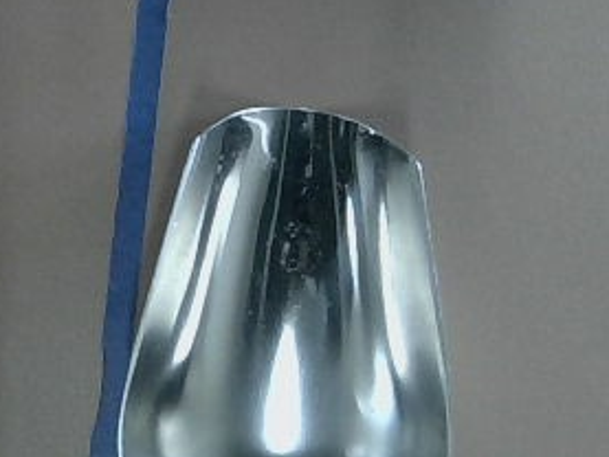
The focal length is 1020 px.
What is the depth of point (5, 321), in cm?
33.4
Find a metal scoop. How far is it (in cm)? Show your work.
Pixel: (289, 370)
Opposite edges: (123, 398), (449, 425)
Size in pixels = √((449 − 123)² + (425 − 398)²) = 327 px
True size ≈ 10.2 cm
Distance = focal length × true size ÷ size in pixels = 1020 × 10.2 ÷ 327 = 31.8 cm
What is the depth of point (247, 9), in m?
0.327
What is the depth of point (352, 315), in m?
0.315
